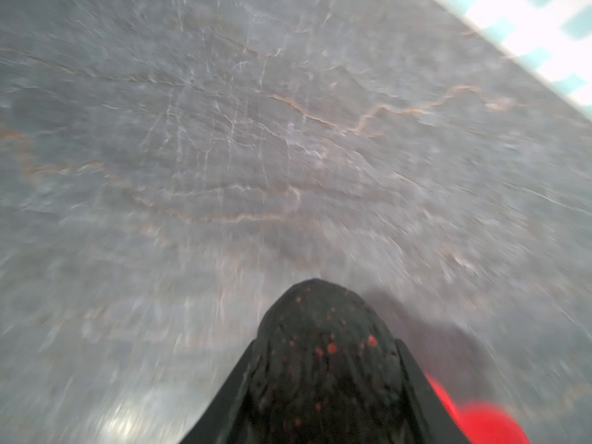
The depth of point (365,73) is 224 mm.
Along the camera's viewing axis, point (262,193) is 198 mm out.
The image puts point (262,159) at a depth of 200 mm.
When point (236,330) and point (406,70) are compared by camera distance, the farther is point (406,70).
Point (325,22) appears at a camera distance of 222 mm.
From the viewpoint of this photo, point (395,280) is 209 mm away.
